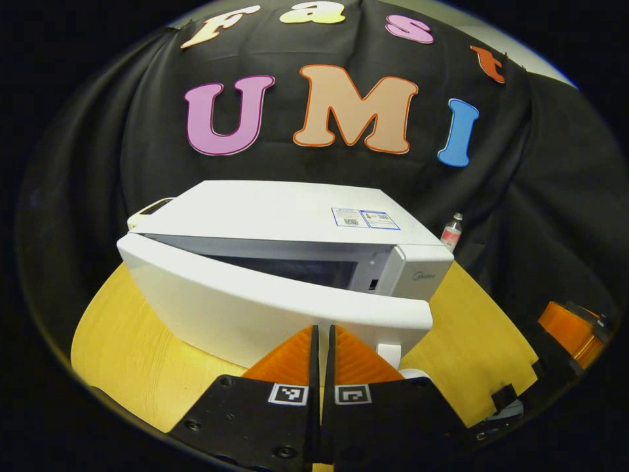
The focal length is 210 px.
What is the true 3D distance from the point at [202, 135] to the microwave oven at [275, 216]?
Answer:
53.9 centimeters
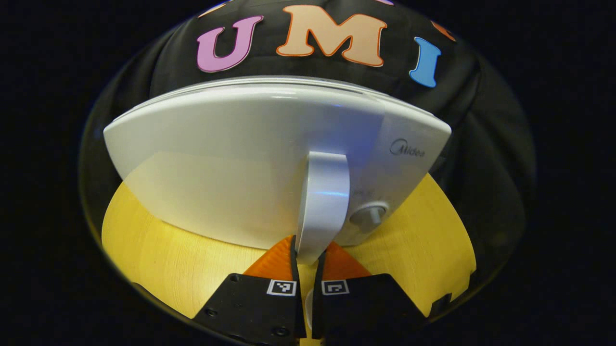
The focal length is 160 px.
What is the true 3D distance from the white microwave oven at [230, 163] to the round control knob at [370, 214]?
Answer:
12.0 centimeters
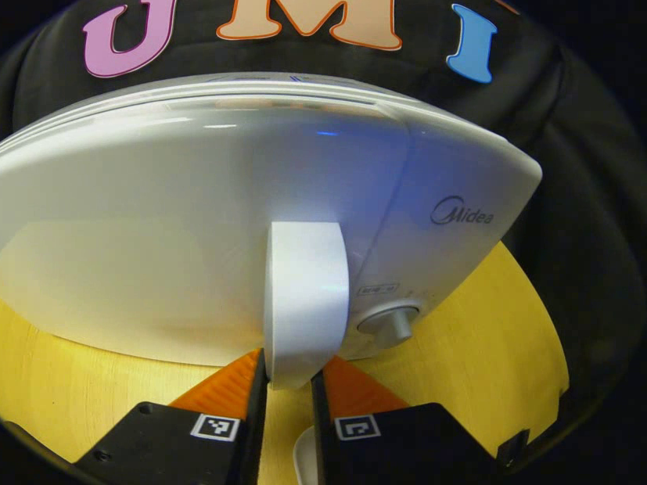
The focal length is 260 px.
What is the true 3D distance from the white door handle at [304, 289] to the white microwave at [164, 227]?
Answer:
4.9 centimeters
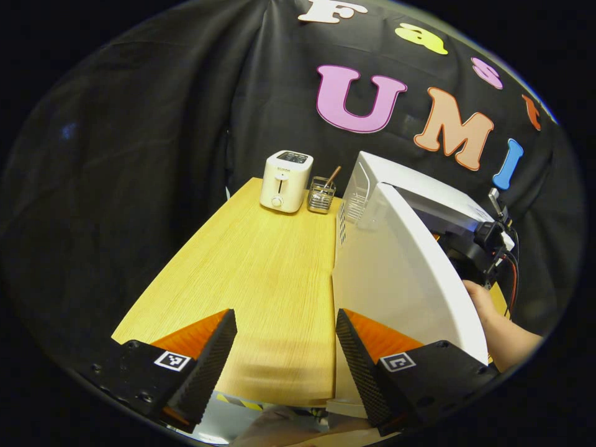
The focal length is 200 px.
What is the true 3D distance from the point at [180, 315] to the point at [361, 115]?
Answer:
81.5 centimeters
